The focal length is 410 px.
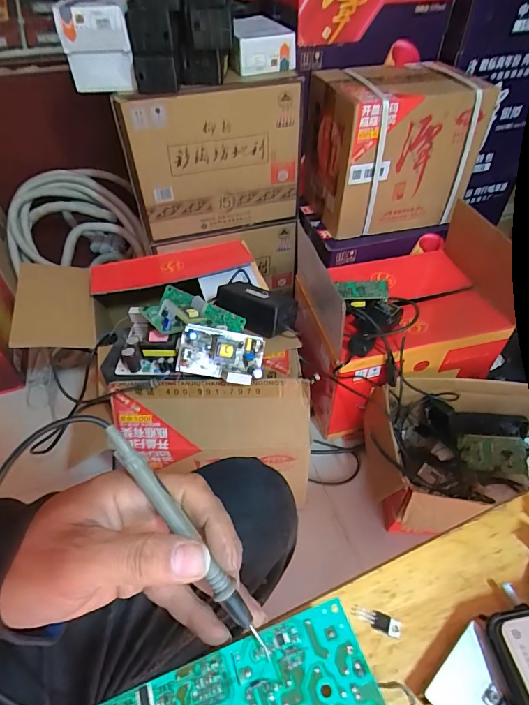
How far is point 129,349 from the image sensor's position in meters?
0.620

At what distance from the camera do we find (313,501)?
870 millimetres

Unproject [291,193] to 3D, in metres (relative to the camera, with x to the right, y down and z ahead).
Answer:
(0.065, -0.386, 1.005)

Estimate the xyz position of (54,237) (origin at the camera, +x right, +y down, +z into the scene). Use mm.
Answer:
(-647, -354, 1274)

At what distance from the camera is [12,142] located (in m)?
1.128

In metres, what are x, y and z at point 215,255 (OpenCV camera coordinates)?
(-0.121, -0.242, 1.027)

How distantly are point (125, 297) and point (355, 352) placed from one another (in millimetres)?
529

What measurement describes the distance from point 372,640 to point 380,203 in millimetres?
854

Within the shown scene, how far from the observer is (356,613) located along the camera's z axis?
269mm

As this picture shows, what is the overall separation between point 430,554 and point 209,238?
887 mm

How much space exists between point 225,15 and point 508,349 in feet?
3.194

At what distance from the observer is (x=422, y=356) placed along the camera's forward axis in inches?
32.52

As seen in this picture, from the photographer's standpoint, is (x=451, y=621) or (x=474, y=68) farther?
(x=474, y=68)

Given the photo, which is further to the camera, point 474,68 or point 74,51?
point 474,68

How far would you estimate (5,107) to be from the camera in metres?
1.048

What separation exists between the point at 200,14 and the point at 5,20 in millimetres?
600

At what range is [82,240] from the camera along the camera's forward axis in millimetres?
1303

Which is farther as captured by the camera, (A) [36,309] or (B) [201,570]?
(A) [36,309]

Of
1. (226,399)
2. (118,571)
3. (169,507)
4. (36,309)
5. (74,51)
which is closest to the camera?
(118,571)

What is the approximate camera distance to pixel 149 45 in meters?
0.755

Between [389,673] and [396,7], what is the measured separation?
1110 mm

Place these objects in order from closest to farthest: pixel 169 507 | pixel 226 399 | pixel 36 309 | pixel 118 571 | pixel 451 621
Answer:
1. pixel 118 571
2. pixel 169 507
3. pixel 451 621
4. pixel 226 399
5. pixel 36 309

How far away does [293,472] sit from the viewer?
73.0cm
